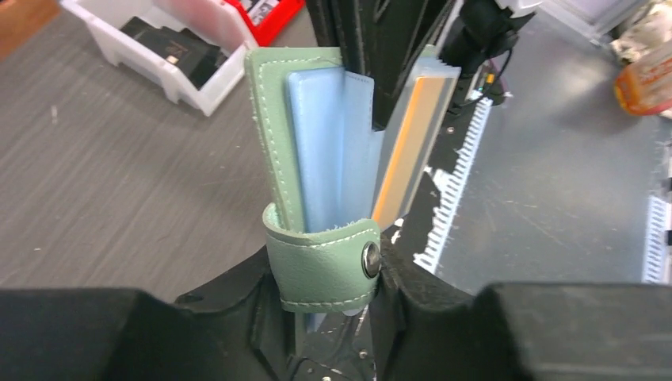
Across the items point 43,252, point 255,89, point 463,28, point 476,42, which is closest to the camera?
point 255,89

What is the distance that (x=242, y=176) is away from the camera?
17.20 inches

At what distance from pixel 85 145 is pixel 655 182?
91.1cm

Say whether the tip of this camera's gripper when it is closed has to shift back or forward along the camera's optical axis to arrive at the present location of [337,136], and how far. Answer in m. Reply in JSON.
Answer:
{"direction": "back", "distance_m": 0.036}

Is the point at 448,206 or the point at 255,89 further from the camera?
the point at 448,206

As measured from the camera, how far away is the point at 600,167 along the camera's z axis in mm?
597

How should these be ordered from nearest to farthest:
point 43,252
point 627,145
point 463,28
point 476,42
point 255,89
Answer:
point 255,89 < point 43,252 < point 476,42 < point 463,28 < point 627,145

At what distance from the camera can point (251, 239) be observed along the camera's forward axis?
0.417m

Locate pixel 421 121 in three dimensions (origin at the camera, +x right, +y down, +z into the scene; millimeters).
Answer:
(41, -35, 166)

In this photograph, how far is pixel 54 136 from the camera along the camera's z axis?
396mm

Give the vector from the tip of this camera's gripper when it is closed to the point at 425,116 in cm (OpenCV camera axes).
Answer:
(4.7, -5.5, 1.9)

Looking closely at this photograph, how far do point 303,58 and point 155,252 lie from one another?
1.187 feet

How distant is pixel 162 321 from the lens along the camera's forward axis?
3.6 cm

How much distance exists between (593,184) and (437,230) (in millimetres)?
323

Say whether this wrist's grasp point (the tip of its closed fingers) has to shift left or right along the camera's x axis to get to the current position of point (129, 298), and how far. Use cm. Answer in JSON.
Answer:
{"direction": "left", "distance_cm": 1.8}

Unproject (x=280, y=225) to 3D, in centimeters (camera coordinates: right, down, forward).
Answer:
(-1.6, 1.0, 10.1)

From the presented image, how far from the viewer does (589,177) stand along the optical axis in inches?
22.97

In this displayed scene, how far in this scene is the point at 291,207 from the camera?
101 mm

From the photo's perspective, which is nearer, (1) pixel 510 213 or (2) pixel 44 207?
(2) pixel 44 207

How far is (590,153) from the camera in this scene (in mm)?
601

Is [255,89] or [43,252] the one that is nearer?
[255,89]

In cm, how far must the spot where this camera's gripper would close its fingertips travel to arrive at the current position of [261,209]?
29.6

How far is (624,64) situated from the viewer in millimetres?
685

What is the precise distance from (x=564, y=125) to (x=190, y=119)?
620 millimetres

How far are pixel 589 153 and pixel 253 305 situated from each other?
2.345ft

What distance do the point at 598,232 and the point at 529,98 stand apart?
0.252 meters

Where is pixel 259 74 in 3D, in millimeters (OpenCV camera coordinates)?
(-20, -31, 89)
